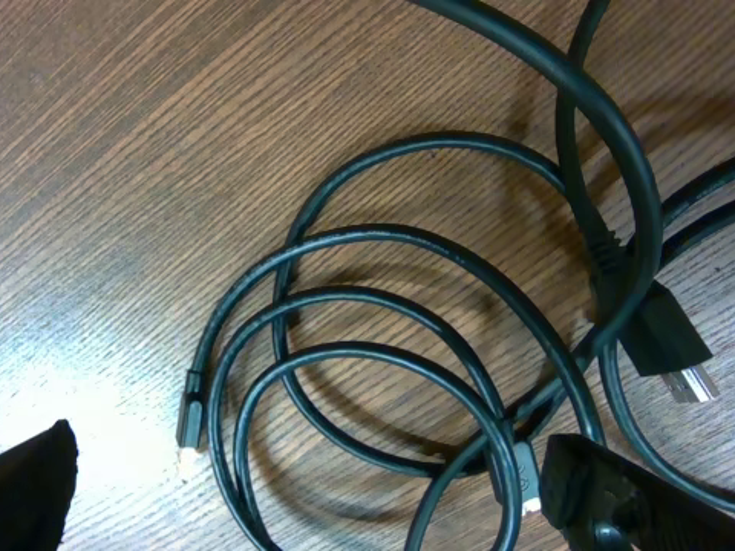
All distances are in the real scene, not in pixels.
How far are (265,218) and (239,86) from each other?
49 mm

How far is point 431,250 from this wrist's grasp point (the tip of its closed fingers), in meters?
0.094

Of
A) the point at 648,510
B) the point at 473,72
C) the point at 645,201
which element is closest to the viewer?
the point at 648,510

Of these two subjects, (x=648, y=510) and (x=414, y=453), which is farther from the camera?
(x=414, y=453)

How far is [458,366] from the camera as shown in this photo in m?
0.188

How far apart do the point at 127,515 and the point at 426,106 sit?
205mm

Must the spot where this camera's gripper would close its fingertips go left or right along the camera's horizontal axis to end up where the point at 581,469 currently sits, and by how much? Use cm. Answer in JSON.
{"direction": "right", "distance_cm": 4.7}

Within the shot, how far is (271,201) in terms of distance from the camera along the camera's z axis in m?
0.184

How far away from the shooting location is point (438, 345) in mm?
188

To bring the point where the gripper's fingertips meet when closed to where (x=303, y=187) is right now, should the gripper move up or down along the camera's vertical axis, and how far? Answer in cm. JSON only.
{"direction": "up", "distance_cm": 6.7}

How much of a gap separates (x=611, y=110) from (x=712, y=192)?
98 millimetres

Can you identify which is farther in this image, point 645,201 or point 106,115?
point 106,115

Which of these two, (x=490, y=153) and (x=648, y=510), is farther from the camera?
(x=490, y=153)

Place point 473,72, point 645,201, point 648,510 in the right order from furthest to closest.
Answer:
point 473,72, point 645,201, point 648,510

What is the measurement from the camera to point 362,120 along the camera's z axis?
17.9 cm

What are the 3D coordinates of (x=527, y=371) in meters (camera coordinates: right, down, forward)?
(0.058, 0.035, 0.189)

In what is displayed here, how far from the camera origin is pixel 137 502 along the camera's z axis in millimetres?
201

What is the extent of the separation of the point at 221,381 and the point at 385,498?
79 millimetres

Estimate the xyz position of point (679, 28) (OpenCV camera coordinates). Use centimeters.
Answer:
(10.2, -8.2, 17.3)

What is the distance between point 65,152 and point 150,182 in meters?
0.038

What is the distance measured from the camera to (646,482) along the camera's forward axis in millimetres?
77

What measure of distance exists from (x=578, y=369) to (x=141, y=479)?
0.174 m

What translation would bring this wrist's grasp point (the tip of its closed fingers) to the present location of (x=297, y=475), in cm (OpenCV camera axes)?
(-1.8, 4.5, 10.2)

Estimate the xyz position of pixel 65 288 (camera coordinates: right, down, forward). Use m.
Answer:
(-0.123, 0.005, 0.191)

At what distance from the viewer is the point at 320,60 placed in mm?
177

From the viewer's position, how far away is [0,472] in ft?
0.224

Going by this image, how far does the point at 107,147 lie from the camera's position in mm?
183
